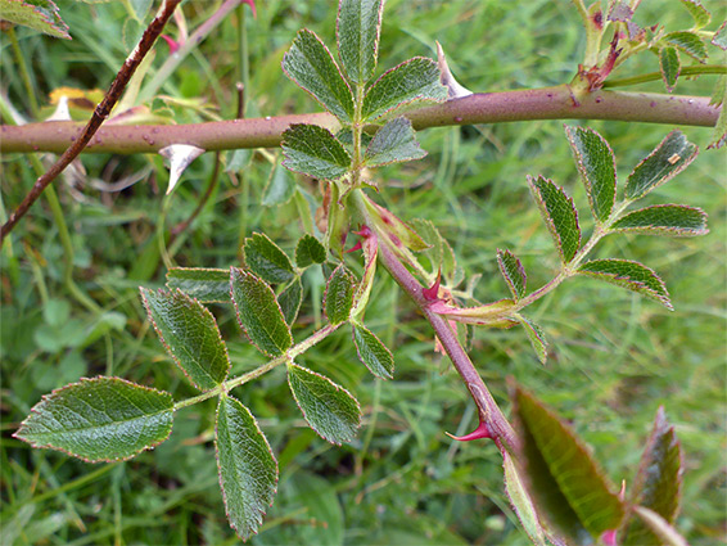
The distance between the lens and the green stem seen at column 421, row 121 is 146mm.
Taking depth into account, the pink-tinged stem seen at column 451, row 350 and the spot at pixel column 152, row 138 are 59mm apart.
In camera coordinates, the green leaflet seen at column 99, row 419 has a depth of 124mm.
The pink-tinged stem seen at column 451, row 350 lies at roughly 131mm from the camera.
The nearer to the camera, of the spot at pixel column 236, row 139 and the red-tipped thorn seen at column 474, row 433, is the red-tipped thorn seen at column 474, row 433.
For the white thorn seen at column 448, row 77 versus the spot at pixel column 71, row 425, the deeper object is the white thorn seen at column 448, row 77.
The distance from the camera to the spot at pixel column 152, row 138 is 151mm.
